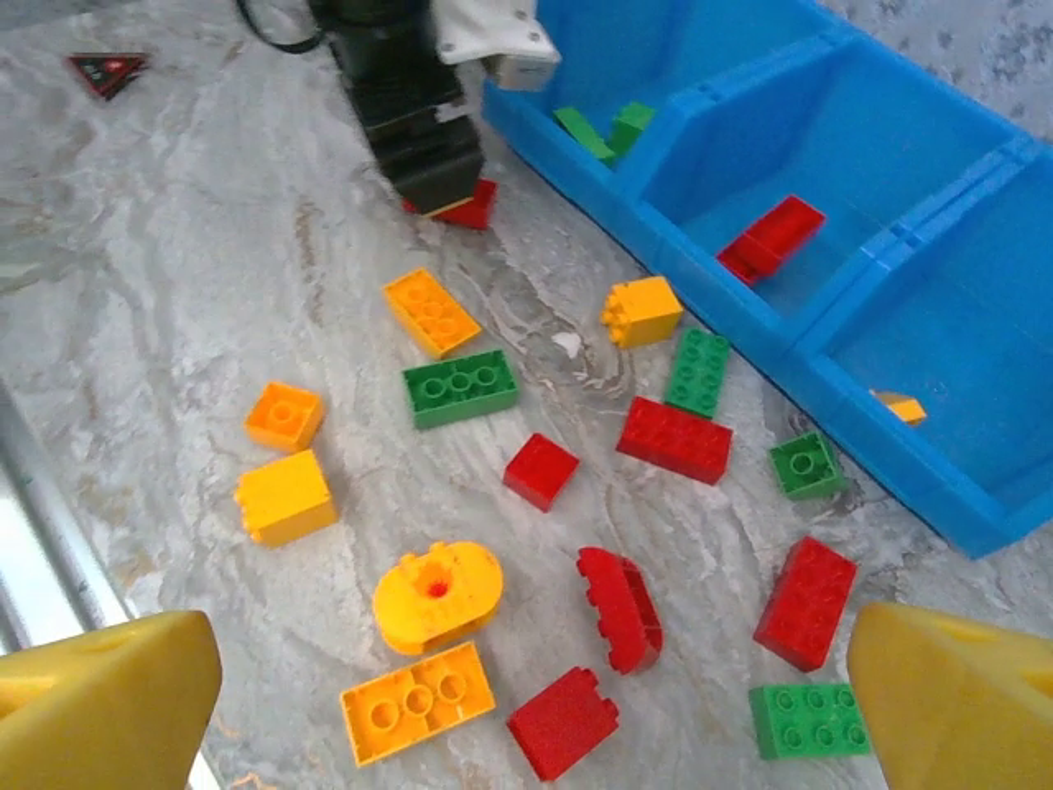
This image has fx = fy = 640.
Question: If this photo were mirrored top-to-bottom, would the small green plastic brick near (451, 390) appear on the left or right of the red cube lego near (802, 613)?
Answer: left

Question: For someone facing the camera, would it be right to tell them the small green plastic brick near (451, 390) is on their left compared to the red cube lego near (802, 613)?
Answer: no

